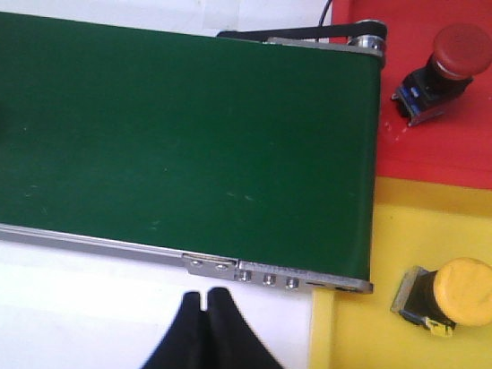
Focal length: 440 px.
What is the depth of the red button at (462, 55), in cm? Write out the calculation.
True span ~ 3.8 cm
Edge pixels: (462, 23), (462, 79)
Span in pixels = 79 - 23 = 56 px
Depth = focal length * true span / span in pixels = 440 * 3.8 / 56 = 29.9 cm
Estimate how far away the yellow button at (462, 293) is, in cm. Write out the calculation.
True span ~ 3.7 cm
Edge pixels: (462, 257), (462, 324)
Span in pixels = 324 - 257 = 67 px
Depth = focal length * true span / span in pixels = 440 * 3.7 / 67 = 24.3 cm
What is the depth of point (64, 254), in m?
0.337
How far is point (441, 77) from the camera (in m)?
0.302
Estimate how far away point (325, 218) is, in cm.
26.7
